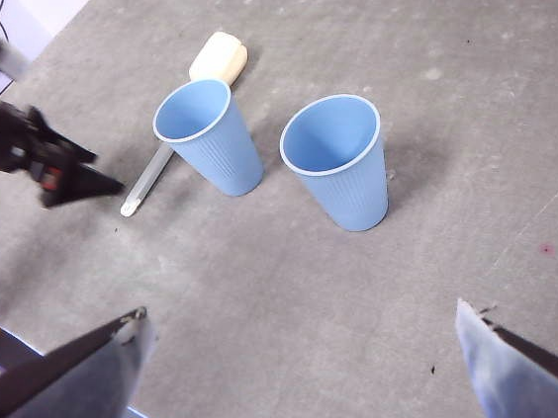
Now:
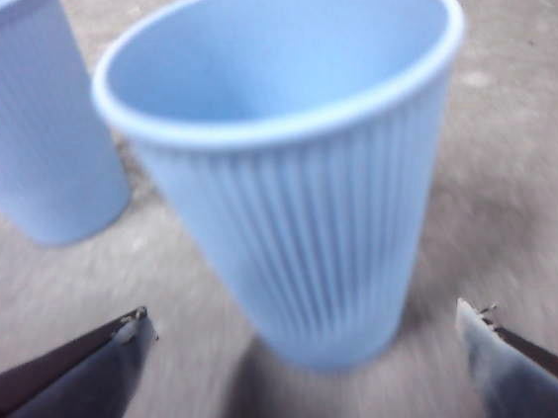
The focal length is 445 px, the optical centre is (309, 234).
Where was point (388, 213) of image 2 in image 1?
[367, 178]
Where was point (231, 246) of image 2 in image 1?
[323, 193]
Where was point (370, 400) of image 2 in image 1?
[376, 238]
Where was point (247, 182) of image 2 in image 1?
[328, 178]
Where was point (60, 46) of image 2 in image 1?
[239, 117]
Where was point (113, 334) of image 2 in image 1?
on the gripper
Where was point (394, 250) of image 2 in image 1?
[373, 187]
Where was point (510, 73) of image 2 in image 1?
[452, 68]
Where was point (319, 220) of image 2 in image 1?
[347, 184]
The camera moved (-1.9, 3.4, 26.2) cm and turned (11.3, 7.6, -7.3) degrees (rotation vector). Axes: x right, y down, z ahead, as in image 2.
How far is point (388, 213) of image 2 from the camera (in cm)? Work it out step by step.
In image 1: (367, 178)
Lens distortion: small
With the camera's turn undone = (367, 178) rotated by (-11.3, -7.6, 7.3) degrees = (308, 270)
Disparity in x = 308 − 388 = -80 px
Pixels from centre = 308 − 309 = -1 px
Depth = (focal length × move right − pixels from centre × move ahead) / disparity = (445 × (-1.9) − (-1) × 26.2) / (-80) = (-845.5 − (-26.2)) / (-80) = -819.3 / (-80) = 10.2 cm
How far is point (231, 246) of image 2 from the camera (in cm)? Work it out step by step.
In image 1: (323, 193)
Lens distortion: small
With the camera's turn undone = (323, 193) rotated by (-11.3, -7.6, 7.3) degrees = (263, 279)
Disparity in y = 279 − 246 = 33 px
Pixels from centre = 279 − 234 = 45 px
Depth = (focal length × move down − pixels from centre × move ahead) / disparity = (445 × 3.4 − 45 × 26.2) / 33 = (1513 − 1179) / 33 = 334 / 33 = 10.1 cm
